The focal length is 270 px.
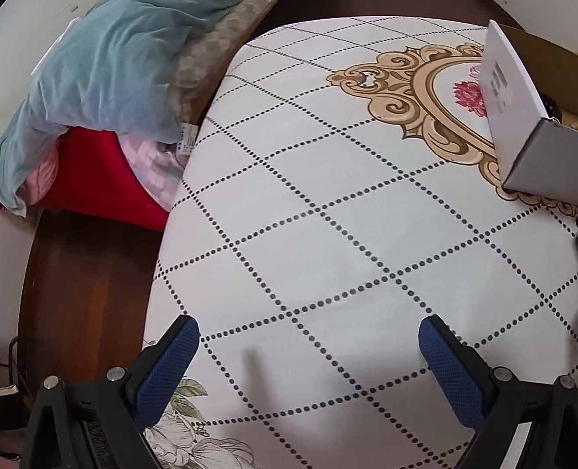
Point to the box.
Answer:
(568,161)

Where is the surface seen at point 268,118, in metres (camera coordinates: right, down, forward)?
(-0.019, -0.101, 0.219)

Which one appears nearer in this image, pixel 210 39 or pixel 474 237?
pixel 474 237

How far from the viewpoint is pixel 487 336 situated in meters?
0.112

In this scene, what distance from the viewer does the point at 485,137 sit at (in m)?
0.154

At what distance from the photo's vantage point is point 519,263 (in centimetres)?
11.8

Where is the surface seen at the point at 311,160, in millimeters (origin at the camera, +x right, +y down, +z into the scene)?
(15, -54, 188)

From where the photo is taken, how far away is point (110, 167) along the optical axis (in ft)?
1.210

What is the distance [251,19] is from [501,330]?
64.7cm

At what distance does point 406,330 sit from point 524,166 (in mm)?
121

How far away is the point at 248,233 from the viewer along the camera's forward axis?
0.180 m

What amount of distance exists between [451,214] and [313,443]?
161 mm

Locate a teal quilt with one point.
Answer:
(109,56)

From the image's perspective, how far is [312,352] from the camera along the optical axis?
0.460 feet

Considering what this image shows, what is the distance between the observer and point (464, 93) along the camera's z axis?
173mm

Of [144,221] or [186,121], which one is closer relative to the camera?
[186,121]

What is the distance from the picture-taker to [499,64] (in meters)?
0.115

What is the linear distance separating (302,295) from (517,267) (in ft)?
0.446

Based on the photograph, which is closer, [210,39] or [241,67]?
[241,67]
